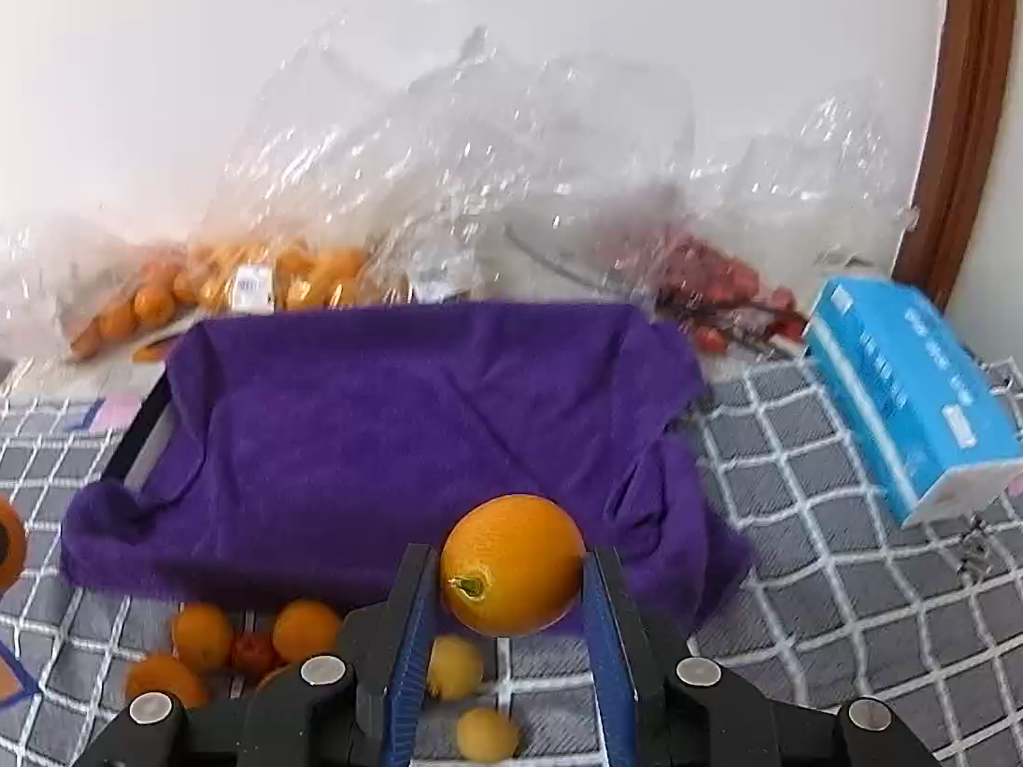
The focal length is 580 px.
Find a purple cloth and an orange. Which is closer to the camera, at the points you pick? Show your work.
Purple cloth: pixel (331, 440), depth ≈ 33.3 cm
Orange: pixel (512, 558), depth ≈ 11.1 cm
Comparison: 11.1 < 33.3
Closer: orange
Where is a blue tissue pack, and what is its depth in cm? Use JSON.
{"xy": [922, 415], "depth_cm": 24.5}
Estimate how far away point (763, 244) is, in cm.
41.8
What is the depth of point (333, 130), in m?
0.389
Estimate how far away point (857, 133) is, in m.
0.347
